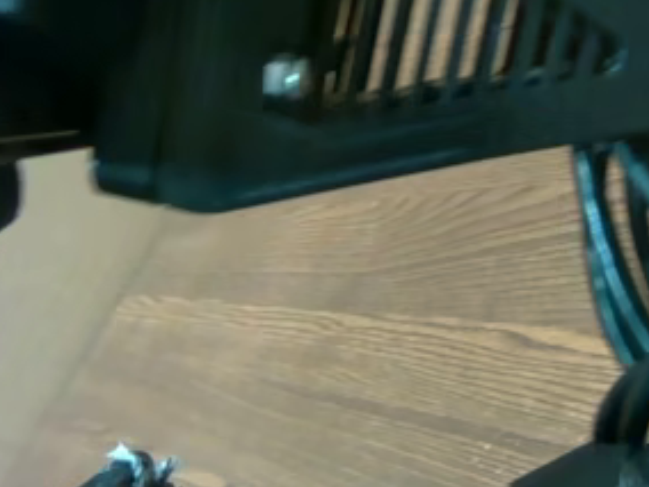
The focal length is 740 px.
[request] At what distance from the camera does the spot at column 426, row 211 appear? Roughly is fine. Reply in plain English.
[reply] It's roughly 0.64 meters from the lens.
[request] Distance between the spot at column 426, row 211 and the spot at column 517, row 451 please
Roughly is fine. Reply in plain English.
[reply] Roughly 0.26 meters in a straight line.
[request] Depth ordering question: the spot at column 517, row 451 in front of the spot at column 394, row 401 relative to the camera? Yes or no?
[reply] yes
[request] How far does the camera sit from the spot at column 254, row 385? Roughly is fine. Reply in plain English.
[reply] Close to 0.68 meters.
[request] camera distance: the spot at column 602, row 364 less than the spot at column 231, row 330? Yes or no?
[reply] yes
